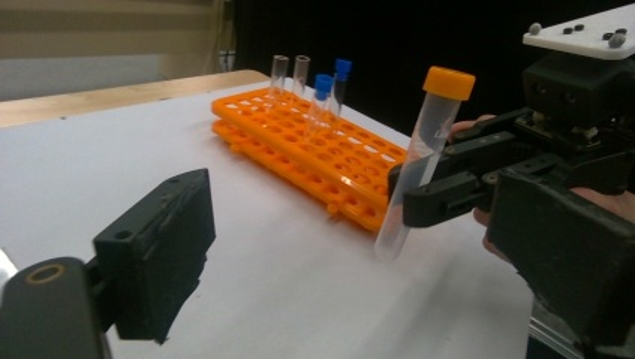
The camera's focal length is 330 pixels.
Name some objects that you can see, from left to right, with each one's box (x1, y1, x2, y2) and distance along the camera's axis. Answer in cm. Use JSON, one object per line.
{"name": "orange test tube rack", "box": [211, 88, 406, 232], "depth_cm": 32.9}
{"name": "clear glass test tube", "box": [270, 55, 289, 106], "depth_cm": 35.5}
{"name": "clear glass test tube", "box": [292, 55, 310, 99], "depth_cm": 36.9}
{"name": "blue-capped tube", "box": [306, 73, 334, 142], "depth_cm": 31.5}
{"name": "clear glass test tube", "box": [374, 66, 475, 260], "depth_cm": 14.5}

